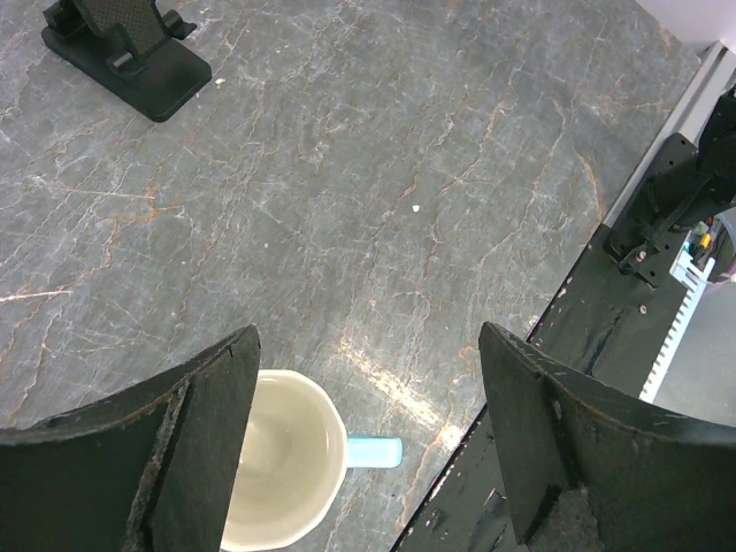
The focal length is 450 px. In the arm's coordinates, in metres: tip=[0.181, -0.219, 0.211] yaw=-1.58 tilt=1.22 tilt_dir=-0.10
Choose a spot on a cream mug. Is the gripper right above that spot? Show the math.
Cream mug: pixel (297, 453)
Going straight down, the gripper lands at: (308, 389)
Gap right in the picture: about -0.012 m
Gap up in the picture: about -0.043 m
Picture right, in the arm's axes = (cos(yaw), sin(yaw)) = (cos(-1.58), sin(-1.58)) = (-0.009, -1.000)
Picture up, in the arm's axes = (-sin(yaw), cos(yaw)) = (1.000, -0.009)
Move = gap right * picture right + gap up * picture up = -0.012 * (-0.009, -1.000) + (-0.043) * (1.000, -0.009) = (-0.043, 0.012) m
New position = tip + move = (0.181, -0.219) + (-0.043, 0.012) = (0.138, -0.207) m
Length of the move = sqrt((-0.043)^2 + 0.012^2) = 0.045 m
Lined up (within 0.02 m)? 0.045 >= 0.02, so no
